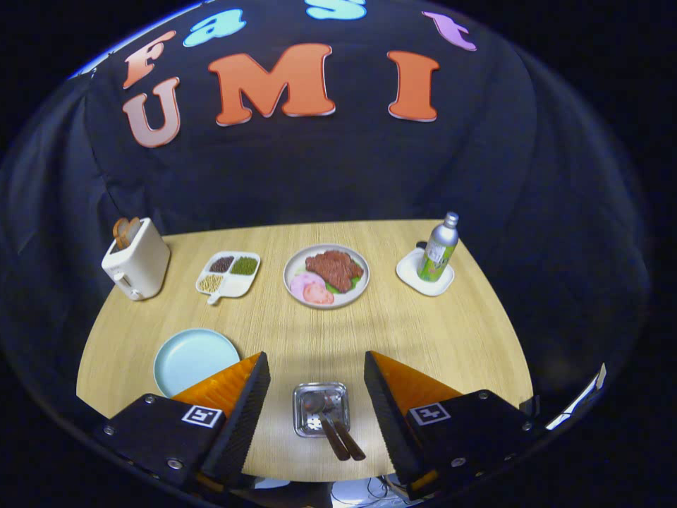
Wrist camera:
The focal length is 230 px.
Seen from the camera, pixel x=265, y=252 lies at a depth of 67.7 centimeters.
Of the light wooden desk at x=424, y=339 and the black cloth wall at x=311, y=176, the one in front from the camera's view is the light wooden desk.
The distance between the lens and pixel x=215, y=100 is 47.9 centimeters.
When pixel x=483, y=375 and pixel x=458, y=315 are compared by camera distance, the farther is pixel x=458, y=315.
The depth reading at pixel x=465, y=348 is 39.6 centimeters.
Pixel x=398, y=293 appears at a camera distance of 52.9 centimeters.
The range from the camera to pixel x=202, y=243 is 72.5 centimeters.
